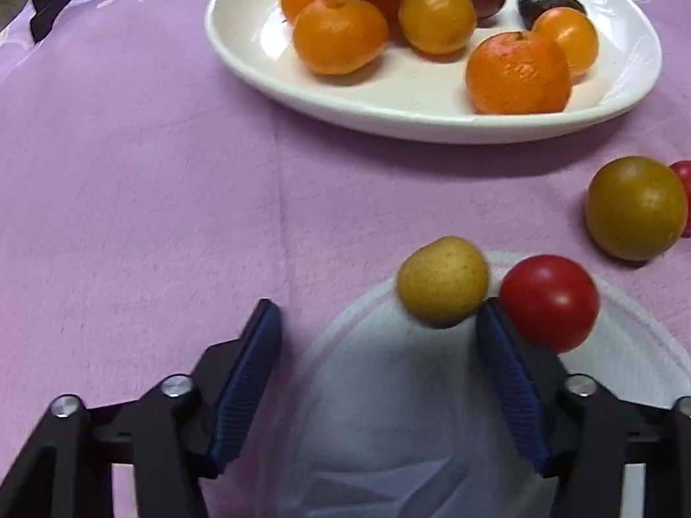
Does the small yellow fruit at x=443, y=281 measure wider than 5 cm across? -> No.
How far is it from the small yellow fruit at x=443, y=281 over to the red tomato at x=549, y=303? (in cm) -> 3.0
